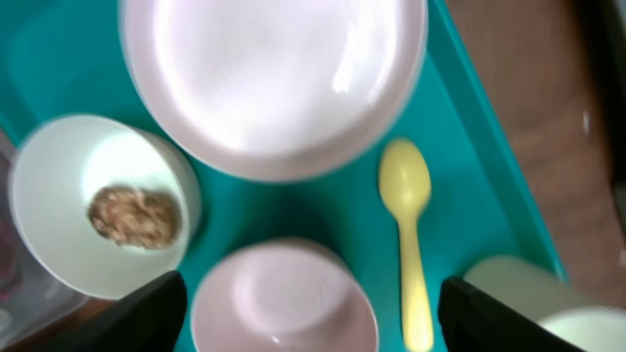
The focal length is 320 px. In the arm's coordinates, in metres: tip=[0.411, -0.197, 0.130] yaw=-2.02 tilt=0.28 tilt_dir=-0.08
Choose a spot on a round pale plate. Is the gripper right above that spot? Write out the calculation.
Round pale plate: pixel (275, 78)
Going straight down, the gripper lands at: (332, 189)
Error right in the picture ≈ -0.040 m
Error up in the picture ≈ 0.075 m
Picture right, in the arm's axes = (cos(yaw), sin(yaw)) = (cos(-2.02), sin(-2.02)) = (-0.434, -0.901)
Picture up, in the arm's axes = (-sin(yaw), cos(yaw)) = (0.901, -0.434)
Move = error right × picture right + error up × picture up = -0.040 × (-0.434, -0.901) + 0.075 × (0.901, -0.434) = (0.085, 0.003) m
Target = tip + move = (0.411, -0.197) + (0.085, 0.003) = (0.496, -0.194) m
Length of the move = √(0.085² + 0.003²) = 0.085 m
Lined up (within 0.02 m)? 0.085 ≥ 0.02, so no
